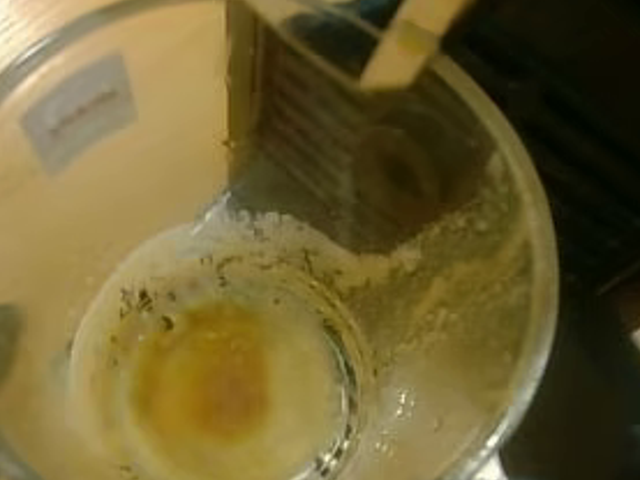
Measured in 3D, the distance from point (132, 70) to point (403, 220) is 5 cm.
Point (132, 70) has a depth from the camera of 10 cm.
Looking through the camera, point (403, 220) is about 11 cm away.
Taking depth into account, point (624, 26) and point (544, 128) are 2 cm apart.
Relative to the camera, point (544, 128) sits at a depth of 9 cm.
Point (627, 1) has a depth from the camera of 7 cm.
Point (624, 26) sits 8 cm from the camera.
